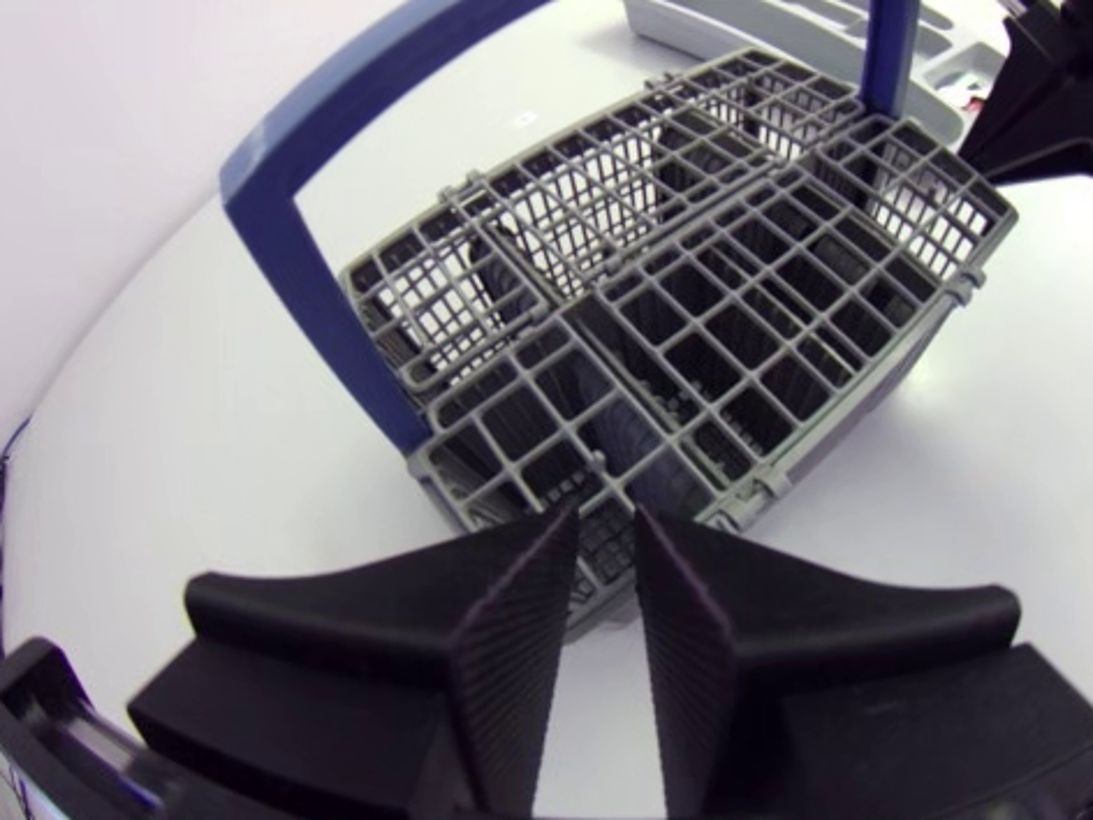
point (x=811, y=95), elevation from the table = 5 inches
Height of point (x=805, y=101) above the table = 5 inches
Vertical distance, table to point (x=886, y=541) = 0 inches
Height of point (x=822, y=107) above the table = 5 inches
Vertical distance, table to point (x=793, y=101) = 5 inches
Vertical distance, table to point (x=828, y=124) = 5 inches
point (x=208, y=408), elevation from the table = 0 inches
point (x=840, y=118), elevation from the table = 5 inches
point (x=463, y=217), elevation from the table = 5 inches
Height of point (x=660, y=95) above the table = 5 inches
